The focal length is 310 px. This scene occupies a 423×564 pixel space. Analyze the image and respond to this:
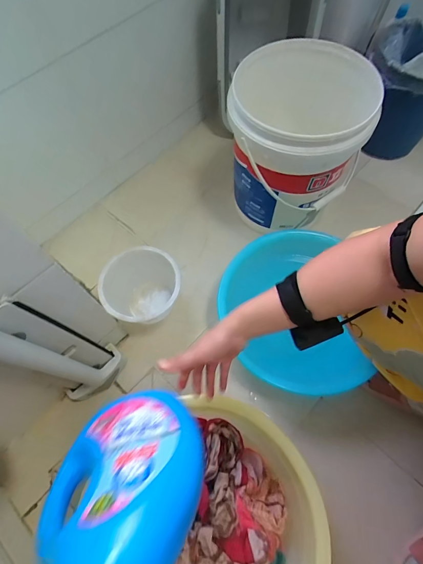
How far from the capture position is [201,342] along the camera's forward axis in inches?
17.35

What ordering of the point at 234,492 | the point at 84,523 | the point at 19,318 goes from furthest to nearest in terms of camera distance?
the point at 234,492
the point at 19,318
the point at 84,523

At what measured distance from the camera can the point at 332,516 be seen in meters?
0.659

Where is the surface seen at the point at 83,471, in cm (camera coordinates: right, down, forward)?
(-13.5, 20.0, 33.1)

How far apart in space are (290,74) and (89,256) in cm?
69.1

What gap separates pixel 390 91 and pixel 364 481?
2.960 feet

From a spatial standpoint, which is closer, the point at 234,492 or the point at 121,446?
the point at 121,446

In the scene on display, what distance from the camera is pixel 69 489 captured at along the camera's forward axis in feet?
1.048

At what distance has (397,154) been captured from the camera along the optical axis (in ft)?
3.347

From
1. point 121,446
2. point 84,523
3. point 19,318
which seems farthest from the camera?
point 19,318

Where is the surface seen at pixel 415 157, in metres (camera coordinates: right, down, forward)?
(0.678, -0.416, 1.045)

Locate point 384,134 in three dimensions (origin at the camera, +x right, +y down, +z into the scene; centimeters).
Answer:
(50.3, -42.8, 91.0)

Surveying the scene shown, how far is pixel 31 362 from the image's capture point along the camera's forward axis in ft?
1.494

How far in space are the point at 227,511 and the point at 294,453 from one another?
0.146 metres

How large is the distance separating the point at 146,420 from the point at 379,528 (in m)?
0.618

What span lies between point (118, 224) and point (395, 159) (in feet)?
3.035

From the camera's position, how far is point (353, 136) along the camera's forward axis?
1.922 ft

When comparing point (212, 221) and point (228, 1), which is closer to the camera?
point (228, 1)

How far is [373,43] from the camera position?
3.120ft

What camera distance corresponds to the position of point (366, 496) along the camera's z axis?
26.21 inches

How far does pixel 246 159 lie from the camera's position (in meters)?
0.703

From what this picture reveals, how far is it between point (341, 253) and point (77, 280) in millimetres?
715

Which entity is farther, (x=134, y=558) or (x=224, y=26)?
(x=224, y=26)
